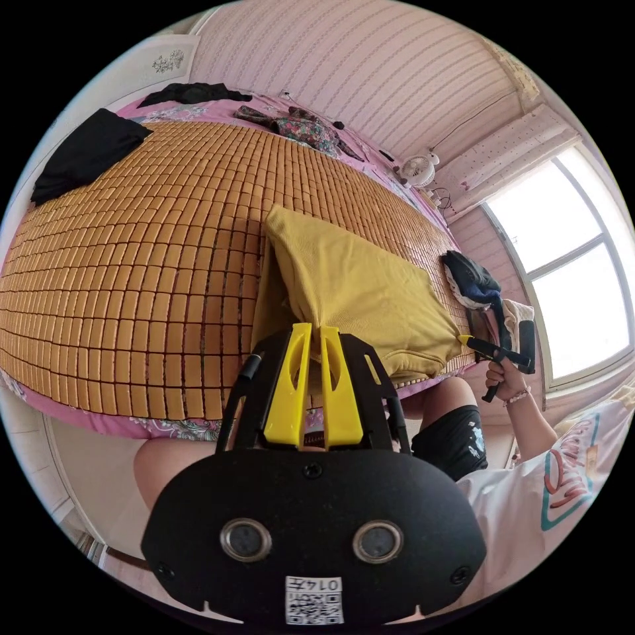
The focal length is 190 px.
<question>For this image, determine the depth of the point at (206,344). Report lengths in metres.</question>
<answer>0.178m</answer>
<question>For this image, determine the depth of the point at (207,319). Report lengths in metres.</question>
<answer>0.186m</answer>
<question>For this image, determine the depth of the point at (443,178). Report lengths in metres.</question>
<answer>1.217m</answer>
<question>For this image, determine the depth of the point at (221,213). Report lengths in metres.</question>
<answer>0.232m</answer>
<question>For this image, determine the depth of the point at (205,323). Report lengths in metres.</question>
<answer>0.184m</answer>
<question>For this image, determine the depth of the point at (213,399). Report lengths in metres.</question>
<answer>0.166m</answer>
